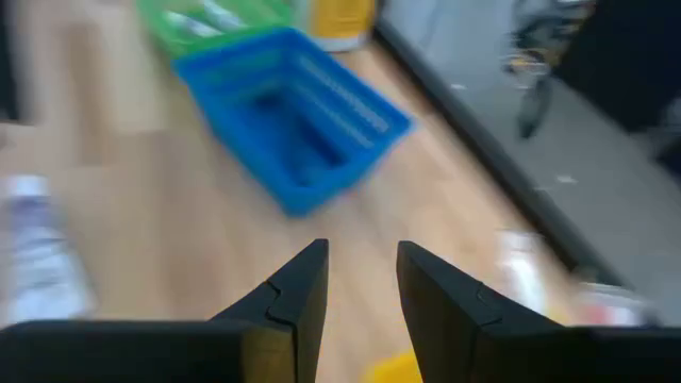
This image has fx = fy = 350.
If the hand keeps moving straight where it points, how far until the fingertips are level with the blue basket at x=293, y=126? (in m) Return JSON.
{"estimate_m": 0.212}
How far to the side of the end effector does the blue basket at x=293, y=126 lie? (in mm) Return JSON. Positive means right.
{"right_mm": -50}
